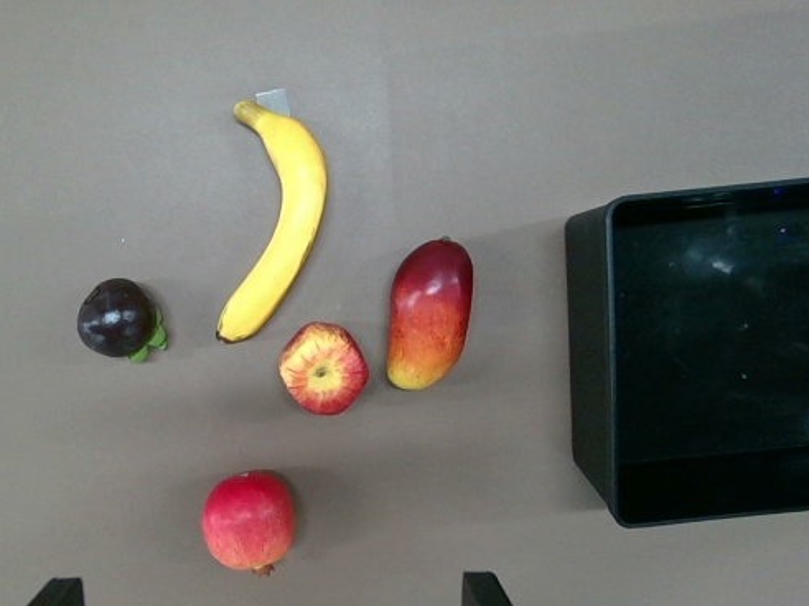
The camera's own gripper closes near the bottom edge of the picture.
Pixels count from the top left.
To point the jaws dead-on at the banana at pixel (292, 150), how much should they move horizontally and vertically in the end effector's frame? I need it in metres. left by 0.01, up by 0.18
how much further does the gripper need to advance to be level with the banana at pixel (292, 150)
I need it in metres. 0.34
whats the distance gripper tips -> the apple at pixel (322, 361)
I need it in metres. 0.32
